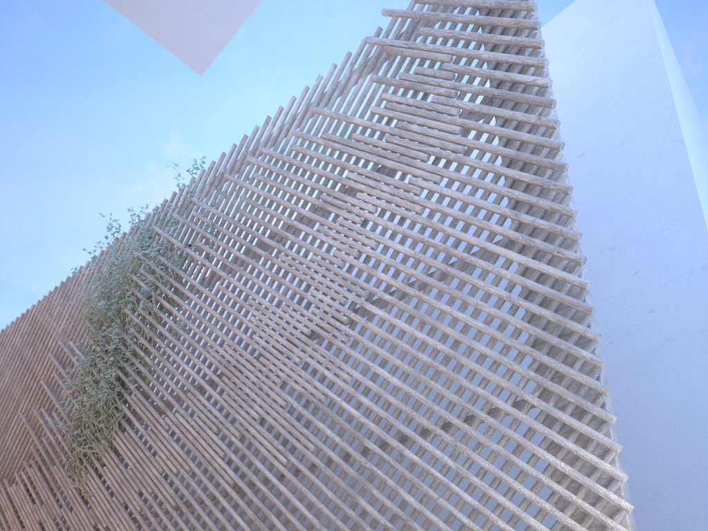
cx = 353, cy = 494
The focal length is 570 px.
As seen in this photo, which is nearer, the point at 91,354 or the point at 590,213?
the point at 590,213

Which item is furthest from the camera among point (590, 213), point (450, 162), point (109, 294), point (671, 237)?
point (109, 294)

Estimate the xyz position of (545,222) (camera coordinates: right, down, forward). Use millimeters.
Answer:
(792, -1124, 2358)

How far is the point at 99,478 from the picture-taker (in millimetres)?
4177

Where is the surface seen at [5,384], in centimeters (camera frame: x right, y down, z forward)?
(-347, -110, 566)

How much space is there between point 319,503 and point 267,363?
3.13 feet

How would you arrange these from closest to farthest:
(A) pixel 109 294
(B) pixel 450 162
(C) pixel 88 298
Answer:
(B) pixel 450 162 < (A) pixel 109 294 < (C) pixel 88 298

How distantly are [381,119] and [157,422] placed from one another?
7.45ft

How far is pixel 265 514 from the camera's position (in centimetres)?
314

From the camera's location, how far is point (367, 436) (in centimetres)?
280

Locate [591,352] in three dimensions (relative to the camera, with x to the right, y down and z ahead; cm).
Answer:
(93, -56, 223)

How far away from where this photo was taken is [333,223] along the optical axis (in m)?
3.13

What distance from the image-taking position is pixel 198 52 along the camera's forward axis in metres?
3.14

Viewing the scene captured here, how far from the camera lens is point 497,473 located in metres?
2.29

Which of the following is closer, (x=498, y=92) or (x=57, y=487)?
(x=498, y=92)

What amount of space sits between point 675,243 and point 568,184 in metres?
0.87

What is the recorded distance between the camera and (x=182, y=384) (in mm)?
3825

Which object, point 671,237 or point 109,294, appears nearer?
point 671,237

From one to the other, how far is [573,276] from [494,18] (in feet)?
4.87

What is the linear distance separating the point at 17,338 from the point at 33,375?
0.65m

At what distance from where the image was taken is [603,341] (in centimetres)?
317

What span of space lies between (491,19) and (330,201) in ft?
3.62

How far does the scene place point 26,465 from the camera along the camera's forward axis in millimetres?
4911
